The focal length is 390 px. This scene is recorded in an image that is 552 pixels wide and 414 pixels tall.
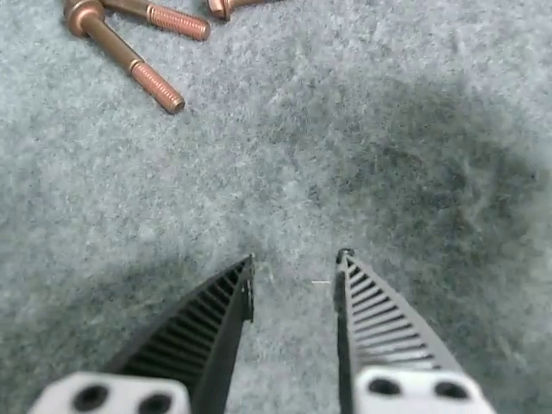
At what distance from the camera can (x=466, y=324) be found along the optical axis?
0.154 metres

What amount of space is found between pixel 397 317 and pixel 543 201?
0.110 m

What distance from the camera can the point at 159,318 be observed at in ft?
0.320

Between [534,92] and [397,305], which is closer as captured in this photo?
[397,305]

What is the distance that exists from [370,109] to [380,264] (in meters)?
0.071

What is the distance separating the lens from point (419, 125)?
6.89 inches

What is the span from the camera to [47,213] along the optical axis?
0.580 ft

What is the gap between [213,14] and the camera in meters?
0.194

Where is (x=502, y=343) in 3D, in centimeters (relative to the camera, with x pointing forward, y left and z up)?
(15.2, -8.8, -5.4)

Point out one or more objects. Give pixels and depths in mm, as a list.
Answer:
- bolts [130,63]: 183 mm

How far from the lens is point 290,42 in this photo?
18.9 centimetres

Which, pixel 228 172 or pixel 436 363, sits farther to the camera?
pixel 228 172

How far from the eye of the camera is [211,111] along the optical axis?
0.184 metres

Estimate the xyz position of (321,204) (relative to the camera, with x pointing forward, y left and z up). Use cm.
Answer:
(16.9, -2.0, 0.1)

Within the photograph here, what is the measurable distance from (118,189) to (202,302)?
0.308ft

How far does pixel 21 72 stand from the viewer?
0.196 m

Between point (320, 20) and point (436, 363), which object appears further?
point (320, 20)

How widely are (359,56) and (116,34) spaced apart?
0.385ft
